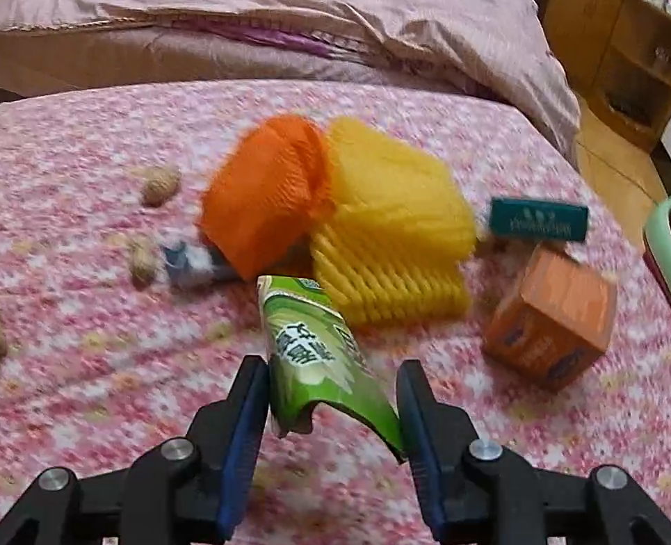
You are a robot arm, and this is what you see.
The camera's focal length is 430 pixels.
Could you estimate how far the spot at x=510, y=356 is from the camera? 18.7 centimetres
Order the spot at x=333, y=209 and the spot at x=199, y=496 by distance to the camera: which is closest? the spot at x=199, y=496
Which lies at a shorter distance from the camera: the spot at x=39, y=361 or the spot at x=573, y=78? the spot at x=39, y=361
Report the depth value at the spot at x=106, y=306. 18.6 centimetres
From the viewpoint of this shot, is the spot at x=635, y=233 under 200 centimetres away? yes
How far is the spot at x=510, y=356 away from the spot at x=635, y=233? 156.0 centimetres
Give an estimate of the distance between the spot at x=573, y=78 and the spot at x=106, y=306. 304.3 centimetres
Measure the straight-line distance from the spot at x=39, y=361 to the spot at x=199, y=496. 14.2 centimetres
